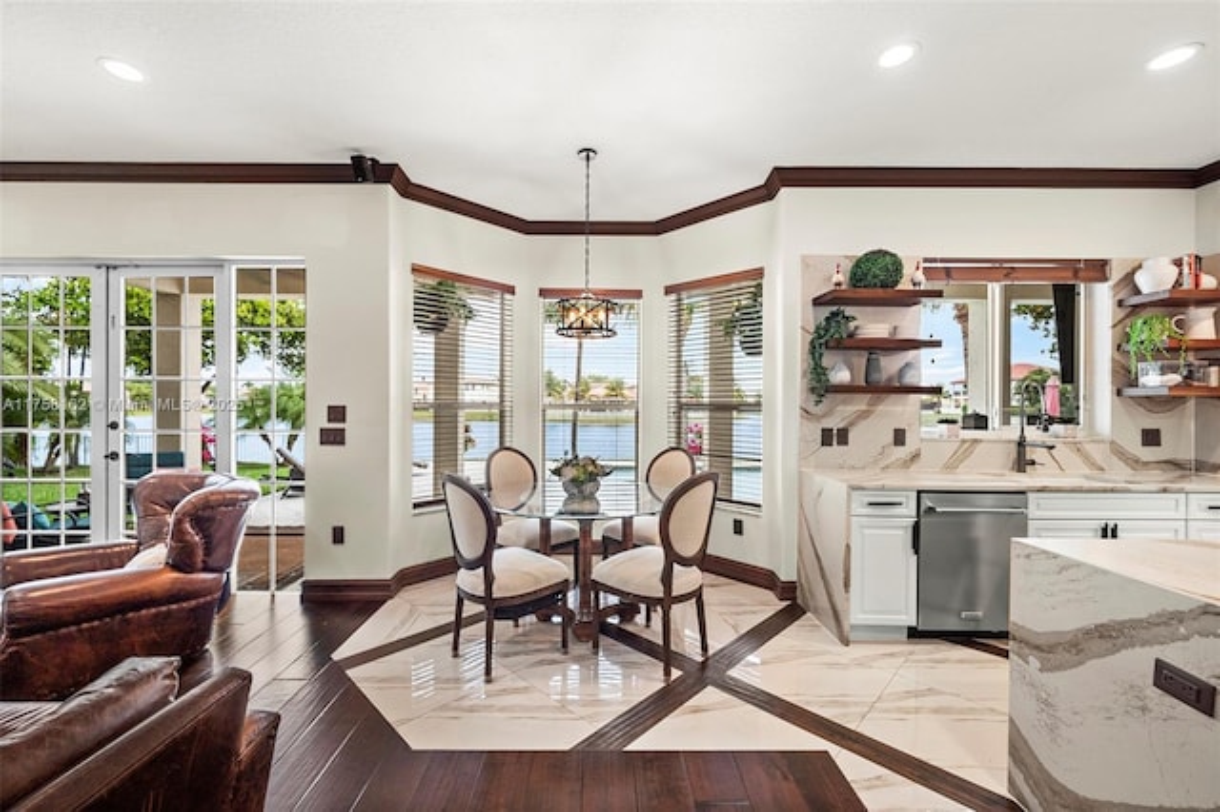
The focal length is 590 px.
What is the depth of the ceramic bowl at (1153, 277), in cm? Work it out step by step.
Opposite edges: (1133, 274), (1179, 274)
Actual span ≈ 28.7 cm
Span in pixels = 1179 − 1133 = 46 px
Depth = focal length × actual span / span in pixels = 590 × 28.7 / 46 = 368.1 cm
